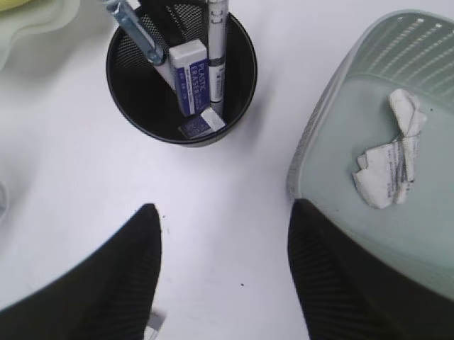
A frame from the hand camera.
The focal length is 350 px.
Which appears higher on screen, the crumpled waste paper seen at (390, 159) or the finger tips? The crumpled waste paper seen at (390, 159) is higher in the photo.
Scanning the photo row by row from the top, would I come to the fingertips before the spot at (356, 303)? Yes.
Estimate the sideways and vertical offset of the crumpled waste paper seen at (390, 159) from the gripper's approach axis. Aligning the claw with the crumpled waste paper seen at (390, 159) in gripper coordinates takes 13.3 cm right and 4.3 cm down.
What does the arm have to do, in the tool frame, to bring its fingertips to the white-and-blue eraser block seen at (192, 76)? In the end effector's own frame, reaching the white-and-blue eraser block seen at (192, 76) takes a move of 1.7 cm left, 3.2 cm up and 10.6 cm forward.
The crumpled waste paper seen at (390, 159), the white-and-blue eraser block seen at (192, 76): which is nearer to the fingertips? Relative to the fingertips, the closer of the crumpled waste paper seen at (390, 159) and the white-and-blue eraser block seen at (192, 76) is the white-and-blue eraser block.
